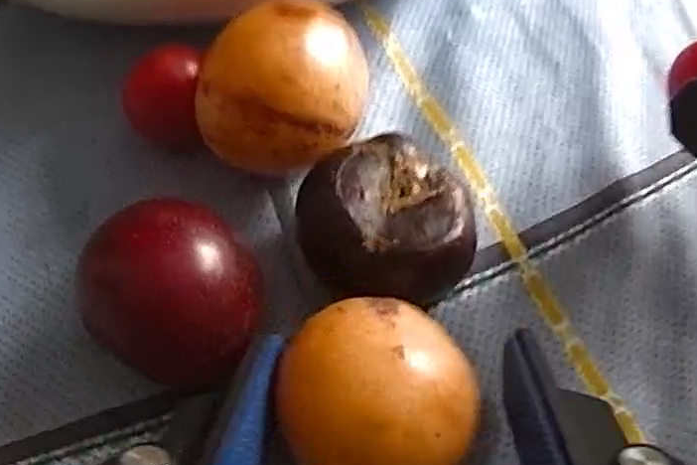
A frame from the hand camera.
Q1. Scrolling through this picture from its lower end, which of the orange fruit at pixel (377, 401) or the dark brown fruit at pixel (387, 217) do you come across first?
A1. the orange fruit

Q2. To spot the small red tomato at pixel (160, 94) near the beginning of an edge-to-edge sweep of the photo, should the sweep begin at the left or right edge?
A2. left

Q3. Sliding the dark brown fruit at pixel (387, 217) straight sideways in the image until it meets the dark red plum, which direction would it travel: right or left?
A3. left

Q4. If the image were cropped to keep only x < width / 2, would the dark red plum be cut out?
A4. no

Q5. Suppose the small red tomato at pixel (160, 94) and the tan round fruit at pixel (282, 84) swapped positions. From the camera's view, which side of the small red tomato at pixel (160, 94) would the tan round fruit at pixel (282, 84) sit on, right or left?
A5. left

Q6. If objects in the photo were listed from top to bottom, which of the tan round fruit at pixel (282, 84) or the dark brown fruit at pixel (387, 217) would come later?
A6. the dark brown fruit

